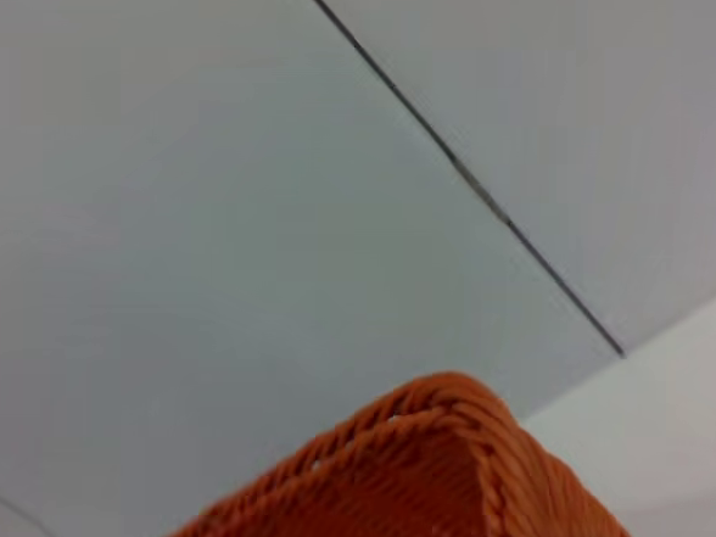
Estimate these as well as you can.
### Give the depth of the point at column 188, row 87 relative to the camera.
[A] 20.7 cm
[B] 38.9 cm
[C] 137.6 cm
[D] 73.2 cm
B

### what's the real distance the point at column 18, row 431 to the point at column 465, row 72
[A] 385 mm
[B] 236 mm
A

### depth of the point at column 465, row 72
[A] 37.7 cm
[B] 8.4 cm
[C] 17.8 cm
A

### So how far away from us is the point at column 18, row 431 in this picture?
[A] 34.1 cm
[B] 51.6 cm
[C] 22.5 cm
B

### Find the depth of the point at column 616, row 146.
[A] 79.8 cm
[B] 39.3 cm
B

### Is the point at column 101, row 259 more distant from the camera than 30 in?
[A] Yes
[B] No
B

